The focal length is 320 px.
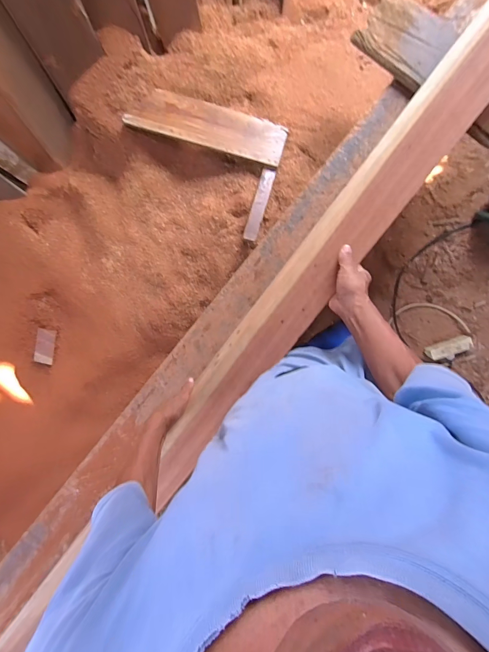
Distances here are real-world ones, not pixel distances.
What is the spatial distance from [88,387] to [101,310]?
0.235 meters

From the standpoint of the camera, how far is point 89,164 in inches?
35.21

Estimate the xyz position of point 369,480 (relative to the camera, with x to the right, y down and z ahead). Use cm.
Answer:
(8.9, 11.0, 23.2)

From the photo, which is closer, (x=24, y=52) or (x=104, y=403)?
(x=24, y=52)

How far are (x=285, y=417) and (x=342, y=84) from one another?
3.233 ft

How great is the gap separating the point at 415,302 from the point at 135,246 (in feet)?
3.515

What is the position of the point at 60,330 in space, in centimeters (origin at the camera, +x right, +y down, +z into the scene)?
(-54.3, 1.2, 95.0)

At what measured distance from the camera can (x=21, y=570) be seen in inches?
35.75

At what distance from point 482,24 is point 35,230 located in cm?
108.8

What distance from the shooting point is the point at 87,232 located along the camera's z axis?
898 millimetres

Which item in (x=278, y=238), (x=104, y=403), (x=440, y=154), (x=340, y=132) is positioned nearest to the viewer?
(x=440, y=154)

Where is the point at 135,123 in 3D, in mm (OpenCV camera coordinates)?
(-271, -503, 792)

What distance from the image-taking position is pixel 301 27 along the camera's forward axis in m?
0.932

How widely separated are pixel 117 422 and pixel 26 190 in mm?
671

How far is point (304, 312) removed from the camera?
0.661m

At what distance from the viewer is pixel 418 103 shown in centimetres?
58.7

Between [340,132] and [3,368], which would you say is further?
[3,368]

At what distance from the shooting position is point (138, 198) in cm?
85.4

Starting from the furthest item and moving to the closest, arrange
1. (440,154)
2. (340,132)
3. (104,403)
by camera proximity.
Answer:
(104,403), (340,132), (440,154)

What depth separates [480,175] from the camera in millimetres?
1197

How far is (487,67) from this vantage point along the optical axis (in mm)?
565

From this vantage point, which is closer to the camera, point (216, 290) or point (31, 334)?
point (216, 290)

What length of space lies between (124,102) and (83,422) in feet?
3.016
